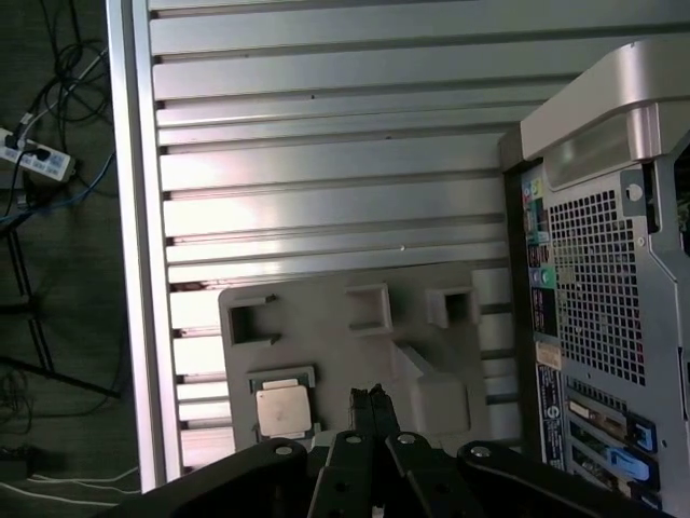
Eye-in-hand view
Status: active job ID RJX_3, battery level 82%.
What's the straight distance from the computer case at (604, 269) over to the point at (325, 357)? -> Approx. 21.8 cm
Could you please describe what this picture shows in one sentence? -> A black gripper reaches over a grey molded fixture on a ribbed metal table, with an open-backed computer case on the right and cables on the dark floor to the left.
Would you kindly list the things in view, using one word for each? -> Gripper, table, fixture, computer, cables, floor
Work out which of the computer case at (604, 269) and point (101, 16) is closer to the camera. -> The computer case at (604, 269)
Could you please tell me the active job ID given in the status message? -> The job ID is RJX_3.
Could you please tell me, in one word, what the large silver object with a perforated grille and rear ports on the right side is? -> Computer
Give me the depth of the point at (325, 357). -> Approx. 36.4 cm
